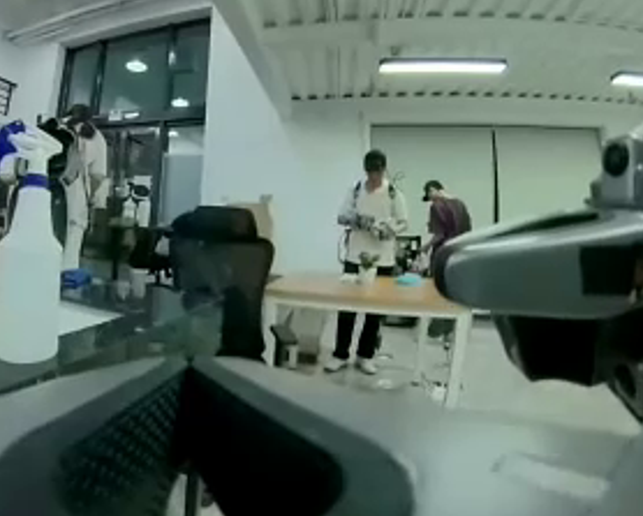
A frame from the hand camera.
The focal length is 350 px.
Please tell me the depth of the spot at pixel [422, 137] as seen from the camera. 168.5 in.
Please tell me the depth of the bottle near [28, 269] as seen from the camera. 11.3 in.
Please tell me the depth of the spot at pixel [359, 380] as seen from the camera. 92.9 in.
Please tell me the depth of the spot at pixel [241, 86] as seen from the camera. 158.7 in.
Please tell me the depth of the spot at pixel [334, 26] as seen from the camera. 94.7 in.
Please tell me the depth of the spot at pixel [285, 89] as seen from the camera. 139.8 in.
